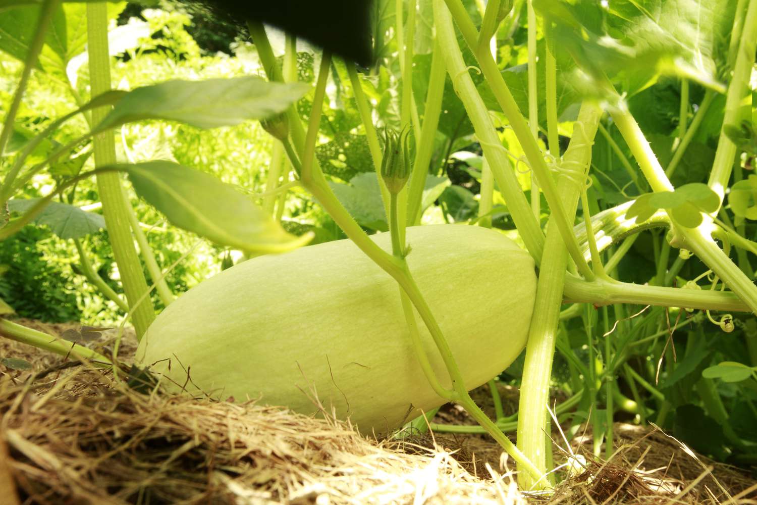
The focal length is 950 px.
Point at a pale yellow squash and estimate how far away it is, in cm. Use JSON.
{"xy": [346, 324], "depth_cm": 57.1}
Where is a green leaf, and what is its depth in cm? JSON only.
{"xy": [204, 101], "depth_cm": 42.0}
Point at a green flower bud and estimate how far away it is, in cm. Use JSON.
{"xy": [396, 160], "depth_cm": 48.8}
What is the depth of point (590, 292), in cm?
61.5
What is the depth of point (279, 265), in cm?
60.0
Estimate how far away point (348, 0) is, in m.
0.478
